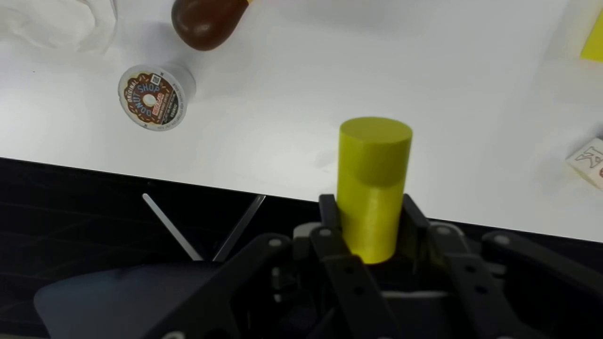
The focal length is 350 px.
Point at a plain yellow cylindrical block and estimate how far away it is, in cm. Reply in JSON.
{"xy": [374, 188], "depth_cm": 13.4}
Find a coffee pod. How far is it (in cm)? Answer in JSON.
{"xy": [153, 98], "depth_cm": 25.0}
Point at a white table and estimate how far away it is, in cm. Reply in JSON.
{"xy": [264, 141], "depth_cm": 32.0}
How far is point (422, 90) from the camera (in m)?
0.295
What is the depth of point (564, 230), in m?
0.362
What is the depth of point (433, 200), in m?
0.350
